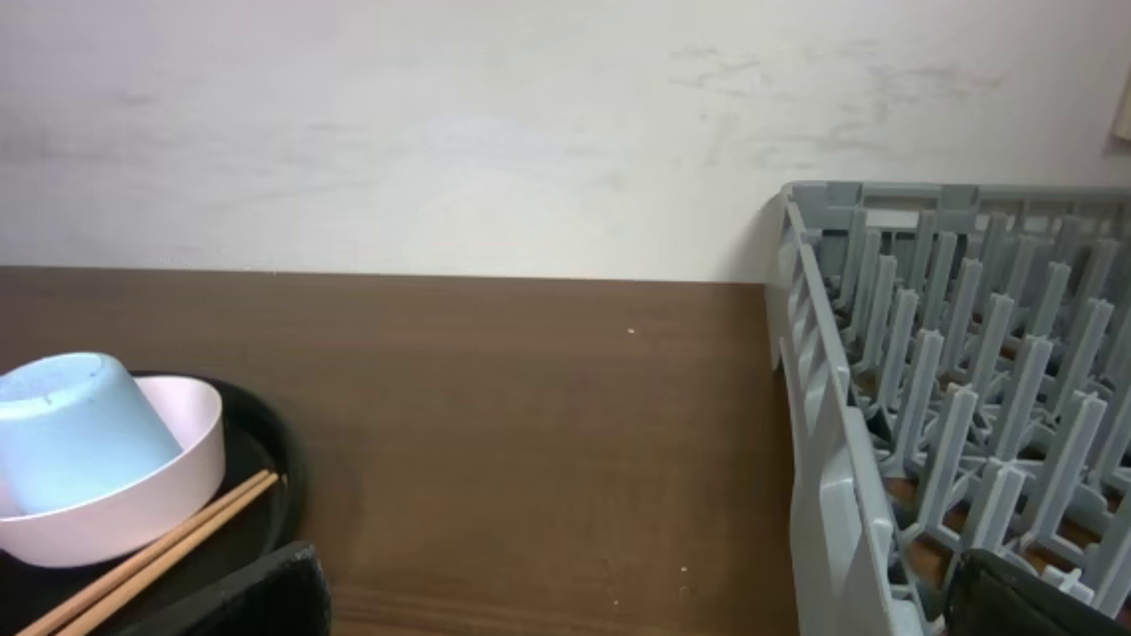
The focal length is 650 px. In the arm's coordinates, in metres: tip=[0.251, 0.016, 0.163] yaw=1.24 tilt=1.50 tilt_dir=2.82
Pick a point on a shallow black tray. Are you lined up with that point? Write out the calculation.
Shallow black tray: at (262, 526)
Where the gripper would land if lowered straight down: below the picture
Offset right in the picture ≈ -0.203 m
Offset up in the picture ≈ 0.186 m
Picture right, in the arm's axes = (cos(yaw), sin(yaw)) = (cos(1.24), sin(1.24)) = (0.325, 0.946)
Picture up, in the arm's axes = (-sin(yaw), cos(yaw)) = (-0.946, 0.325)
Move = offset right * picture right + offset up * picture up = -0.203 * (0.325, 0.946) + 0.186 * (-0.946, 0.325) = (-0.242, -0.132) m
Target = tip + move = (0.251, 0.016) + (-0.242, -0.132) = (0.009, -0.116) m
Distance to move = sqrt((-0.242)^2 + (-0.132)^2) = 0.276 m
Lined up (within 0.02 m)? 0.276 >= 0.02, so no
